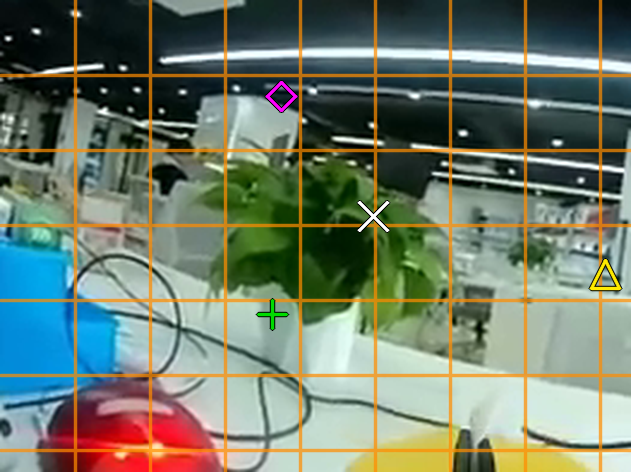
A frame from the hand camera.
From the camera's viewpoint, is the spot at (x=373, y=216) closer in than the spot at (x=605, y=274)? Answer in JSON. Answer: {"answer": true}
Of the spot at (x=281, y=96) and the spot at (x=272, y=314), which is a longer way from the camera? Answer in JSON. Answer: {"answer": "spot at (x=281, y=96)"}
